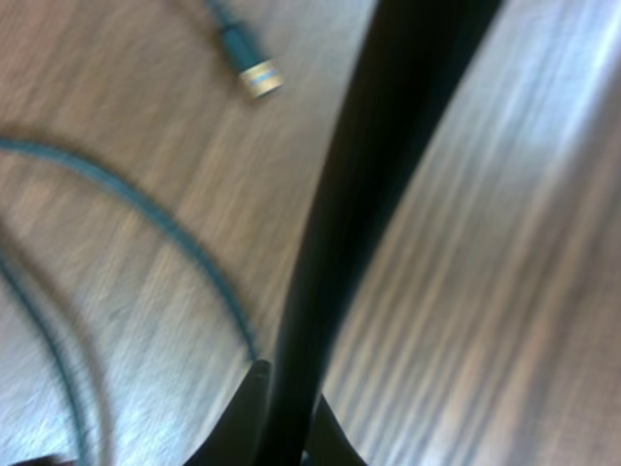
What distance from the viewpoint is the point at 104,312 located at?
0.563 feet

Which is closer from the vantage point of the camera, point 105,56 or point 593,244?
point 105,56

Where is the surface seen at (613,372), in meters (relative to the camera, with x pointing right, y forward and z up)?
(0.141, 0.203, -0.065)

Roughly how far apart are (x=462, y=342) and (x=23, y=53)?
0.229 metres

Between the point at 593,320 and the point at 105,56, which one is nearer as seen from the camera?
the point at 105,56

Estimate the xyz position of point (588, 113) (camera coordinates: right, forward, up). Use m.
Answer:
(0.130, 0.205, 0.056)

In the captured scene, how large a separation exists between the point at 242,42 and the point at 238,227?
78 millimetres

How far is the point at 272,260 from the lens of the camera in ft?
0.597

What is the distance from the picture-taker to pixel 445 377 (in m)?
0.192

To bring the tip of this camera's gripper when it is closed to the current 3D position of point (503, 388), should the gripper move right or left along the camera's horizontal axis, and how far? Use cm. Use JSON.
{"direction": "right", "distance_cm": 9.5}

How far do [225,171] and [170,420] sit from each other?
0.357ft

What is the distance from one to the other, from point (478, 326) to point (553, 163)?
84mm

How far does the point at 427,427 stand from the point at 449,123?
13.7 centimetres

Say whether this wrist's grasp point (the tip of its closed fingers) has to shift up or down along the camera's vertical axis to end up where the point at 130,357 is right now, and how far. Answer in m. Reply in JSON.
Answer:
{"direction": "down", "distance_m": 0.019}

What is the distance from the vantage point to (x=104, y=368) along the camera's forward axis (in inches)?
6.73

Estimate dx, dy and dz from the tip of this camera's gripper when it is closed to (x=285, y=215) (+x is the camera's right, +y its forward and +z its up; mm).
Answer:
(-4, 88, 41)

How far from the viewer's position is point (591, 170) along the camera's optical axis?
8.03 inches

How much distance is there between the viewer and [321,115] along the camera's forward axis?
187mm

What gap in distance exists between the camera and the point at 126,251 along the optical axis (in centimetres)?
17.3

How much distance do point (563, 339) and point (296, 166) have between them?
0.147m

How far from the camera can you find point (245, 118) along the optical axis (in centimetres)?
18.2

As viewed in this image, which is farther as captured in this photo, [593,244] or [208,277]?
[593,244]

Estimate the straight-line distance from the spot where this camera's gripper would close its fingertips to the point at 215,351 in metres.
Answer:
0.091

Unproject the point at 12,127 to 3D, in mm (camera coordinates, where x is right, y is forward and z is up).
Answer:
(-126, 168, 45)

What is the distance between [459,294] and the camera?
19.3cm
